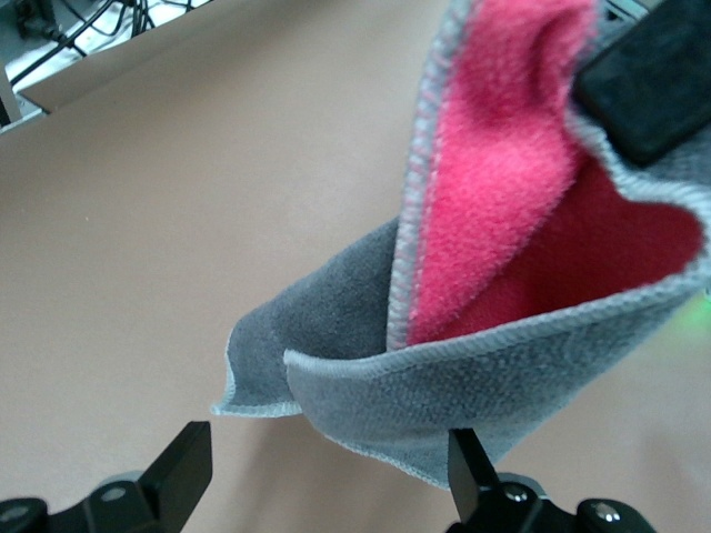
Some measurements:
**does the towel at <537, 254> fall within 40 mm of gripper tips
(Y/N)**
N.

